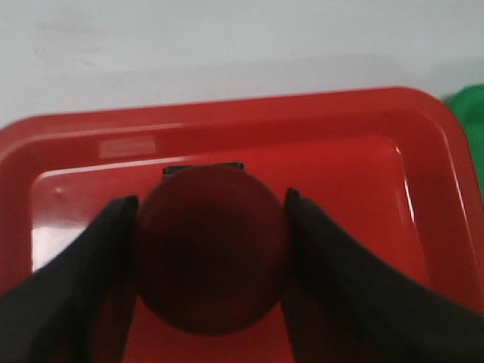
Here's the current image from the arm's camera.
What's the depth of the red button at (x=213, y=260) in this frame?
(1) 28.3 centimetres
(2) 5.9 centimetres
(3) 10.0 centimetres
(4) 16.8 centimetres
3
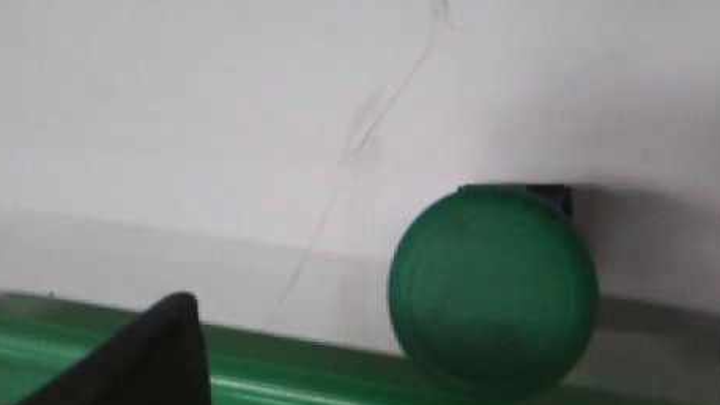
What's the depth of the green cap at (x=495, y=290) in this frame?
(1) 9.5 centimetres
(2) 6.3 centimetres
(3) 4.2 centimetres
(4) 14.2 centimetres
4
